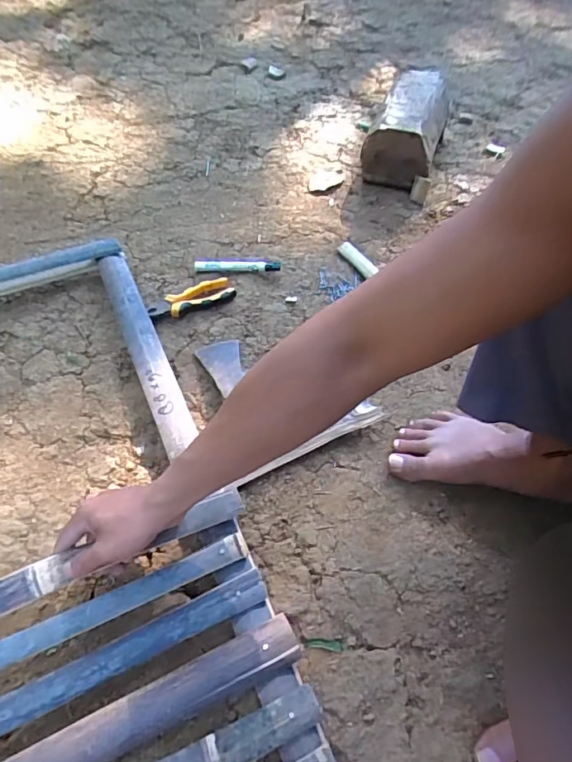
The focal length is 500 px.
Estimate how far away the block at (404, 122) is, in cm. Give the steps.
Edge pixels: (428, 68), (385, 186)
Real size ≈ 25.6 cm
Size in pixels = √((428 − 385)² + (186 − 68)²) = 126 px
Depth = focal length × real size ÷ size in pixels = 500 × 25.6 ÷ 126 = 101.6 cm
